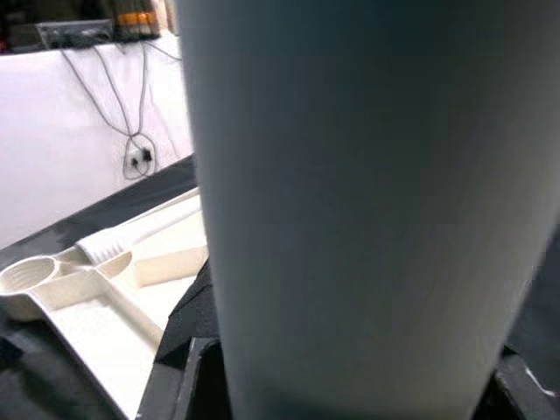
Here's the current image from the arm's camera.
Along the camera's viewing axis, pixel (408, 246) is 4.5 centimeters out.
The camera's distance to pixel (102, 218) comes out to 51.1 centimeters.
The distance separating pixel (102, 218) and pixel (236, 120) is roughly 53.0 centimeters.
